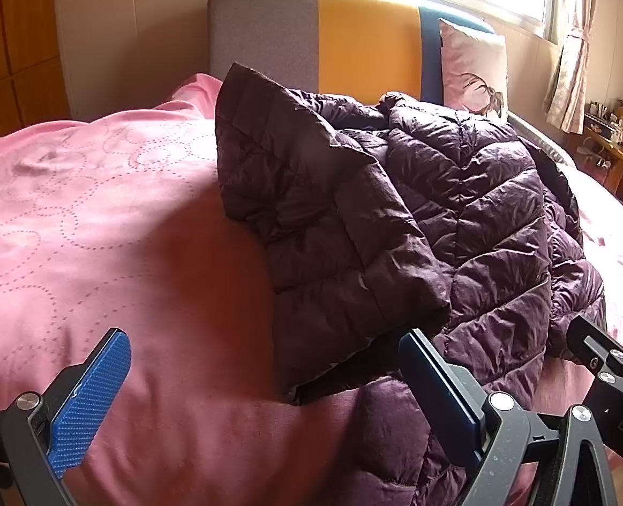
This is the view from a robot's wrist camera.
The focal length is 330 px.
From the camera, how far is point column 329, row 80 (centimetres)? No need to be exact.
104 centimetres
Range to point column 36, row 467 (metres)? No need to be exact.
0.04 metres
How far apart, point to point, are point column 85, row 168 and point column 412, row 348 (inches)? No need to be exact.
20 inches
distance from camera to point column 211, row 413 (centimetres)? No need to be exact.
18 centimetres
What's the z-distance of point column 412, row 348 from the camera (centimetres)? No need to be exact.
11 centimetres
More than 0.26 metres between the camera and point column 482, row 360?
No
